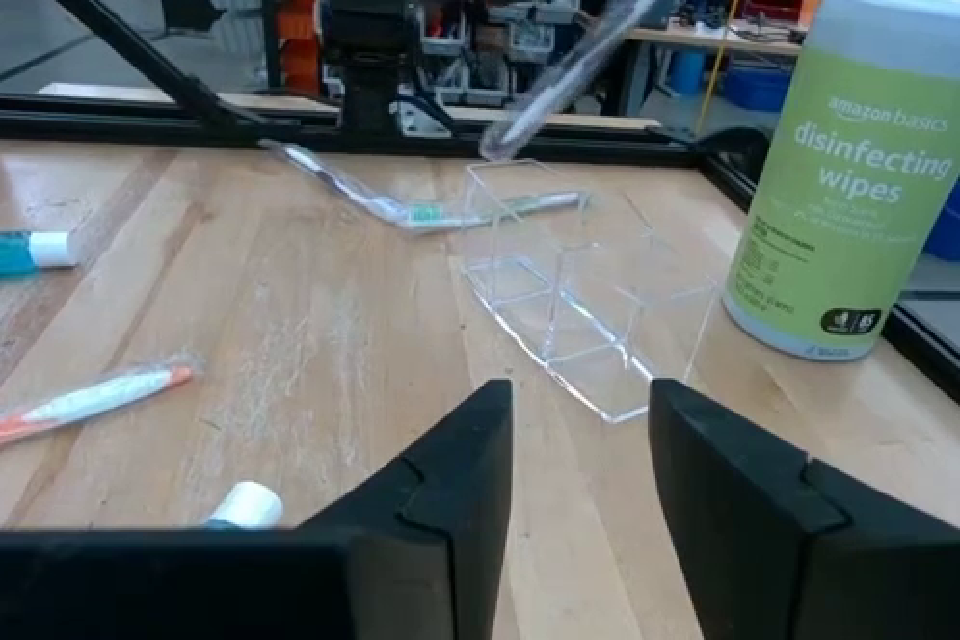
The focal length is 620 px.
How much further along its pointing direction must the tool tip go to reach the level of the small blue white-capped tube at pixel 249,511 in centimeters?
10.0 centimetres forward.

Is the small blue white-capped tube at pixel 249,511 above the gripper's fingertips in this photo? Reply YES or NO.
NO.

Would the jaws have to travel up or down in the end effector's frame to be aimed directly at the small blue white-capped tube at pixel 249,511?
It's down in the gripper's frame.

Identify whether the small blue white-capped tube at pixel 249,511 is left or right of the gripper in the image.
The small blue white-capped tube at pixel 249,511? left.

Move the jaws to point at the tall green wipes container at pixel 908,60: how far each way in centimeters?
Adjust 18.4 centimetres right and 5.8 centimetres up.

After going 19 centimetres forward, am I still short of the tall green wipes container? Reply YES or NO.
YES

